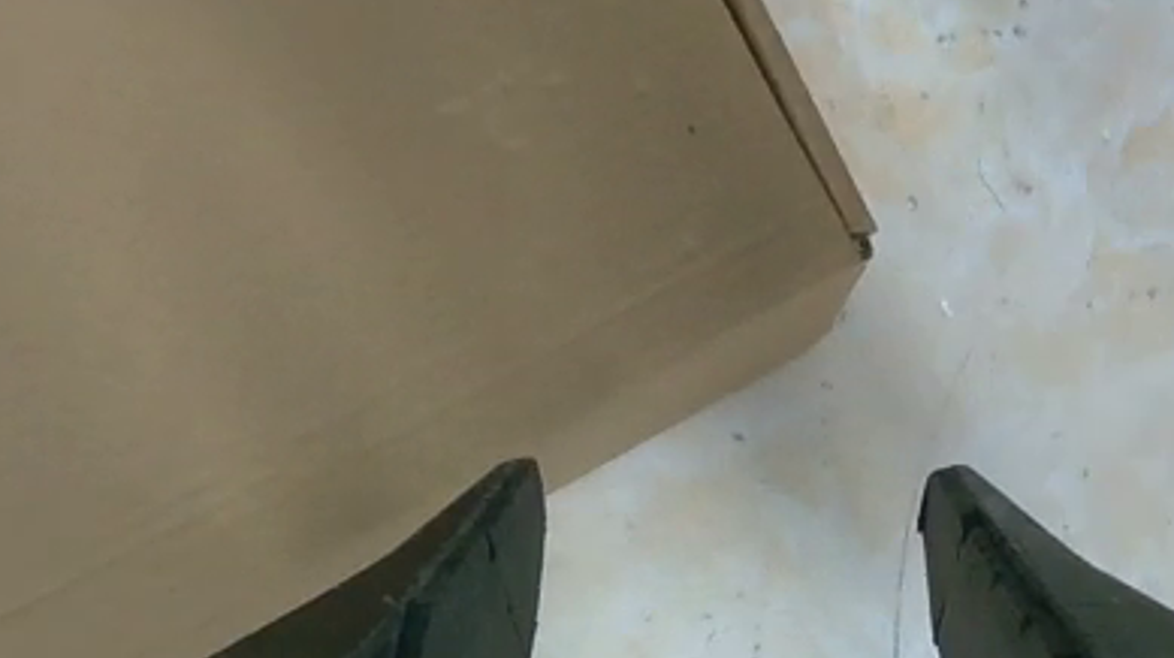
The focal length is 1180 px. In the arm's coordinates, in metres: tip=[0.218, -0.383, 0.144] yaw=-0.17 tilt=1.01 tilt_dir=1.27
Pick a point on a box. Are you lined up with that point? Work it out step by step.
Box: pixel (212, 134)
Spot straight below the gripper: (644, 496)
Offset right in the picture ≈ -0.082 m
Offset up in the picture ≈ 0.062 m
Picture right, in the arm's axes = (cos(yaw), sin(yaw)) = (cos(-0.17), sin(-0.17)) = (0.986, -0.169)
Picture up, in the arm's axes = (-sin(yaw), cos(yaw)) = (0.169, 0.986)
Move = offset right × picture right + offset up × picture up = -0.082 × (0.986, -0.169) + 0.062 × (0.169, 0.986) = (-0.070, 0.075) m
New position = tip + move = (0.218, -0.383) + (-0.070, 0.075) = (0.148, -0.308) m
Length of the move = √((-0.070)² + 0.075²) = 0.103 m
Lined up (within 0.02 m)? 0.103 ≥ 0.02, so no
